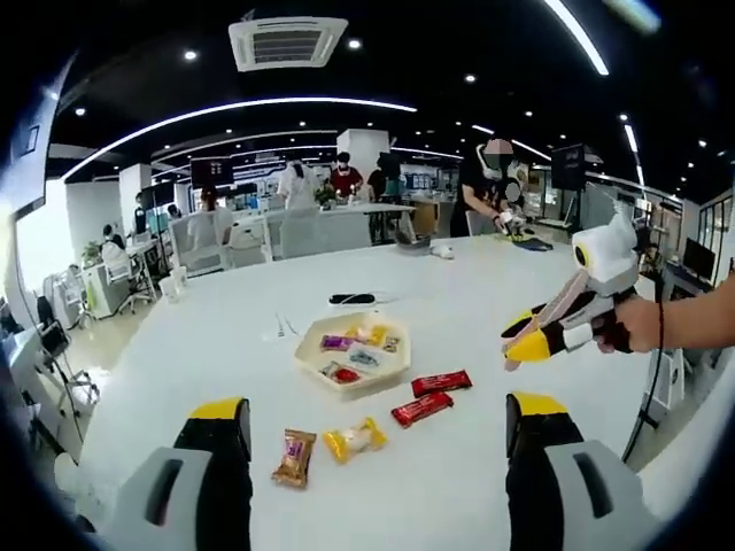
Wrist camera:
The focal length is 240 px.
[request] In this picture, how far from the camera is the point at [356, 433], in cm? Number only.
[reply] 26.4
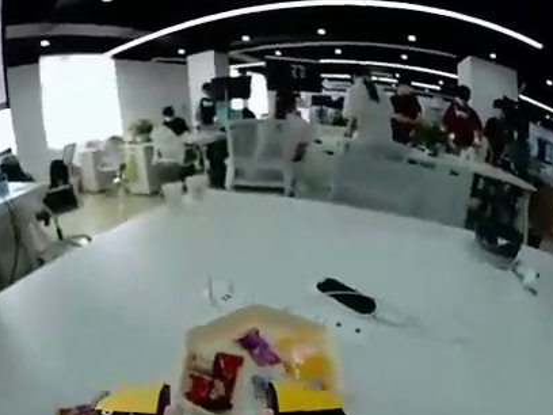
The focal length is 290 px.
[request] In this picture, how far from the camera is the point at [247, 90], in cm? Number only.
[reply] 363.1
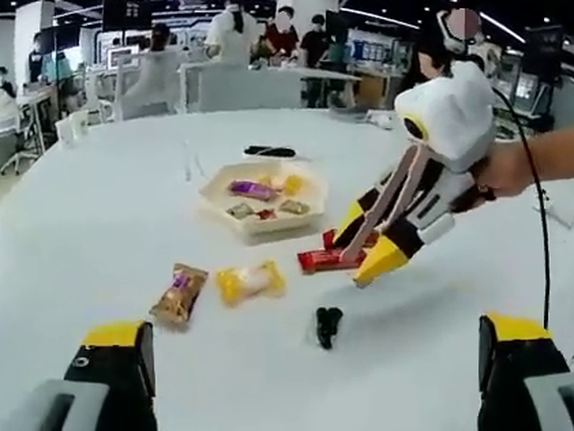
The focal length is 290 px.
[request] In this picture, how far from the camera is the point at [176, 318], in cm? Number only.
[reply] 26.0
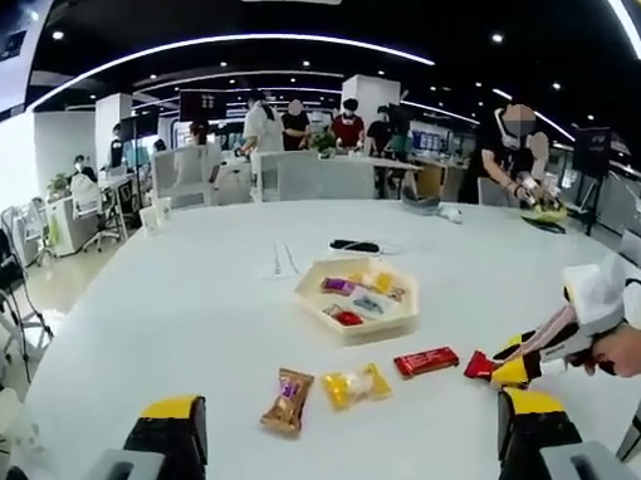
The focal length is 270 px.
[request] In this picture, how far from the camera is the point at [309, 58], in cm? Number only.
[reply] 446.3
